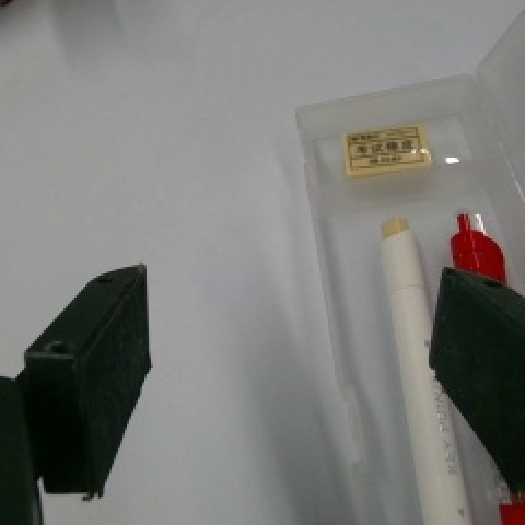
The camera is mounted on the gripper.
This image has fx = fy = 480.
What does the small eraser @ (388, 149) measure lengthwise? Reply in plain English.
The length of the small eraser @ (388, 149) is about 3.2 cm.

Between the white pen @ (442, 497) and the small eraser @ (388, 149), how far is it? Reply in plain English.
The estimated distance from the white pen @ (442, 497) to the small eraser @ (388, 149) is 12.2 cm.

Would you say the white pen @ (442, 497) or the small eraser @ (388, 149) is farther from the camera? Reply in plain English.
Comparing the white pen @ (442, 497) with the small eraser @ (388, 149), the object at greater depth is the small eraser.

